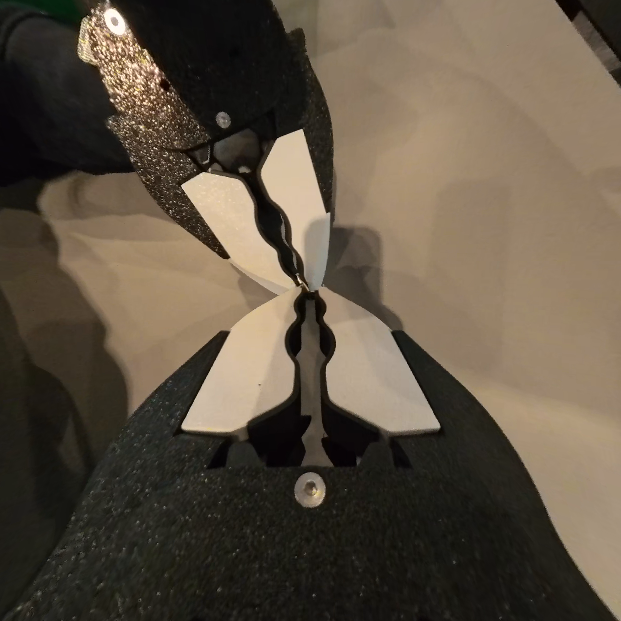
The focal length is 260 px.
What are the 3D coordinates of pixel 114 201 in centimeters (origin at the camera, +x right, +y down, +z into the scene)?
(-14.7, -8.2, 19.6)

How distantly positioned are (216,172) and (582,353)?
9.59 inches

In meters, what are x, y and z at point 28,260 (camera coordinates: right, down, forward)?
(-0.202, -0.036, 0.187)

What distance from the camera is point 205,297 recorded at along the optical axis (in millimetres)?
180

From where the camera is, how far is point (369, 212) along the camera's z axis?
0.191 metres

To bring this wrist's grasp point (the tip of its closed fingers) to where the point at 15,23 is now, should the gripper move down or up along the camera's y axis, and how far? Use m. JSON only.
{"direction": "up", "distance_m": 0.141}

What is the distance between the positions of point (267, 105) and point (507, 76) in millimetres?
230

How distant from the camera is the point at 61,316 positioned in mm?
179

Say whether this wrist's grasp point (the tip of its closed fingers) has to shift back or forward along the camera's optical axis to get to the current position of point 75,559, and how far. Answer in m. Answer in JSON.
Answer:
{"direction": "back", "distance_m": 0.100}

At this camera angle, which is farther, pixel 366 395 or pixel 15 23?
pixel 15 23

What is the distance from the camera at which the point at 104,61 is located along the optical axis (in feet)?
0.314

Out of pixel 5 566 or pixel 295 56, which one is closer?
pixel 295 56

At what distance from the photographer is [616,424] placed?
16.0 cm

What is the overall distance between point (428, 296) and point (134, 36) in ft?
0.620

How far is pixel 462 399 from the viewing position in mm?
70

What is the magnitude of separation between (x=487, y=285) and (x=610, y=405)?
102 mm

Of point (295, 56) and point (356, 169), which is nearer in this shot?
point (295, 56)

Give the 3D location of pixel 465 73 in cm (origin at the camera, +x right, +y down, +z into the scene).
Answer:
(12.7, -19.4, 21.4)

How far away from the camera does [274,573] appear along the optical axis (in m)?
0.039

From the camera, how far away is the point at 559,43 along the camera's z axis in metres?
0.218

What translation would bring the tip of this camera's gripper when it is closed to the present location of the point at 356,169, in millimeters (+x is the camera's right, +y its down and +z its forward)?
(35, -97, 55)

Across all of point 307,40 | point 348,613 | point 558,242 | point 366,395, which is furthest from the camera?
point 307,40

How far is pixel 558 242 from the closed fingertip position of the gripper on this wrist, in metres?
0.184

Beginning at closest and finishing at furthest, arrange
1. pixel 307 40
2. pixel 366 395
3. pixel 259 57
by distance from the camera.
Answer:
pixel 366 395, pixel 259 57, pixel 307 40

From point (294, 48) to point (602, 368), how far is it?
24.8cm

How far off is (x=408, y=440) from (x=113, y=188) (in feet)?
0.828

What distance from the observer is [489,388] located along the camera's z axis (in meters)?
0.166
